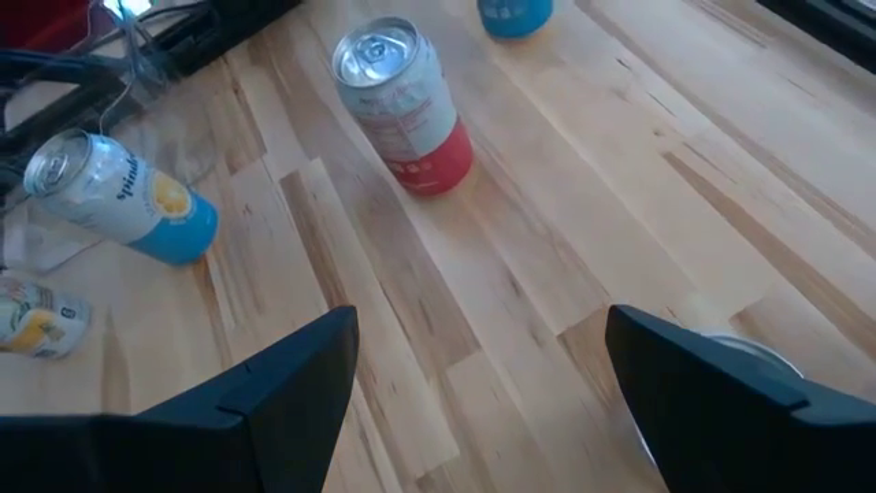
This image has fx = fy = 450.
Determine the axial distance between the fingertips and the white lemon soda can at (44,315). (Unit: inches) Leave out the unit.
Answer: 8.8
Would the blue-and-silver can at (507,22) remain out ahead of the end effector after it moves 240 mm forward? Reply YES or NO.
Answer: YES
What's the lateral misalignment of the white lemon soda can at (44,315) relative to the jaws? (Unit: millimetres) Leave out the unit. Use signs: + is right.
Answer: -345
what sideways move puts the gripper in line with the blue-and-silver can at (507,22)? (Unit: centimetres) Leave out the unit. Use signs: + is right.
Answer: 3.9
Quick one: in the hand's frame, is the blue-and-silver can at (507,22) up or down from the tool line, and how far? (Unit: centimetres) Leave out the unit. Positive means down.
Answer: -10.2
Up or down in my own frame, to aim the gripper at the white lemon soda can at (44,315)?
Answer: down
